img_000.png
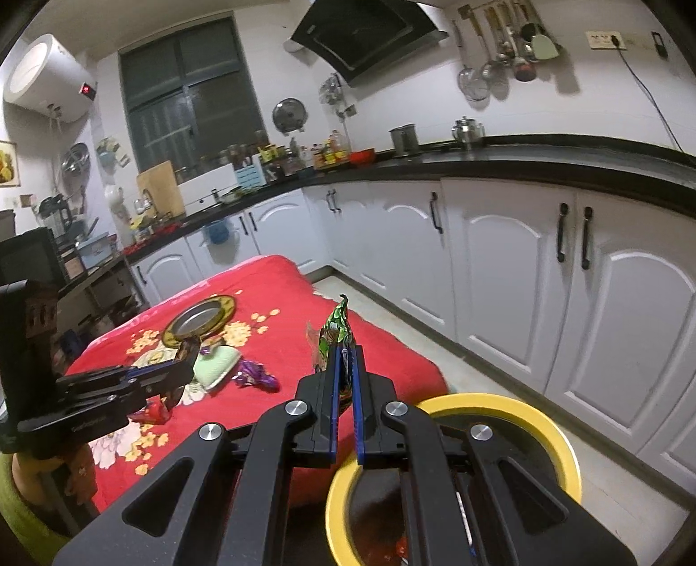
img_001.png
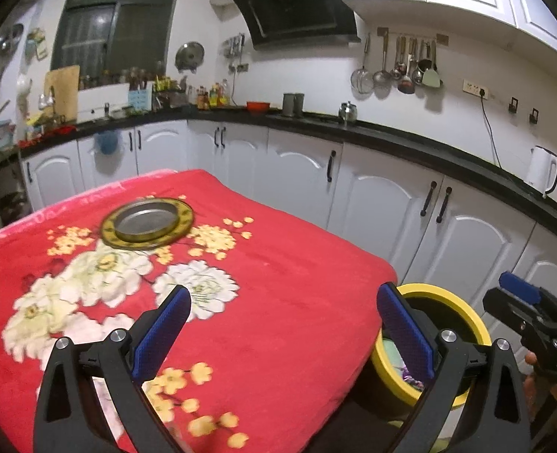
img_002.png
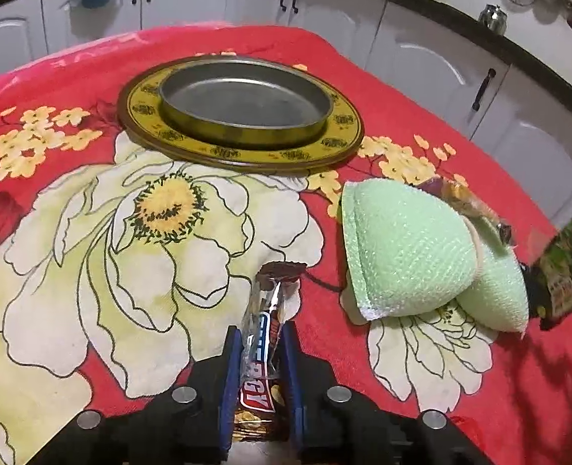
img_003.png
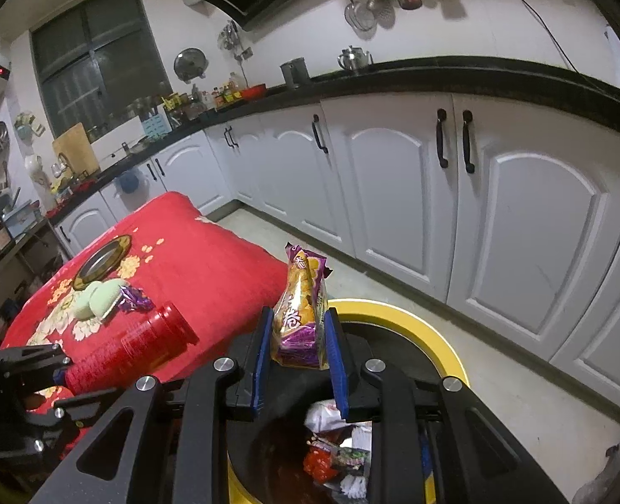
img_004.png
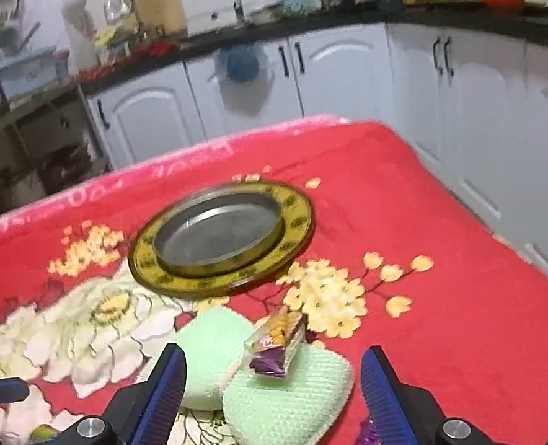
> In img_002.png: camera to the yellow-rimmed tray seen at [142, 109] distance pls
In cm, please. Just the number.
19.7
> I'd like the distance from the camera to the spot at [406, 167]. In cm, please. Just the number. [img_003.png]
56.1
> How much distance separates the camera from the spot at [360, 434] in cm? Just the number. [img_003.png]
33.5
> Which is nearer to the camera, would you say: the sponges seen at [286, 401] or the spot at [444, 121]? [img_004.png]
sponges seen at [286, 401]
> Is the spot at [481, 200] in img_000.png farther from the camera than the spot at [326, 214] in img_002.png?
yes
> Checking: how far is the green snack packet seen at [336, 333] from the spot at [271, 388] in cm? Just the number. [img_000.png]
24.7
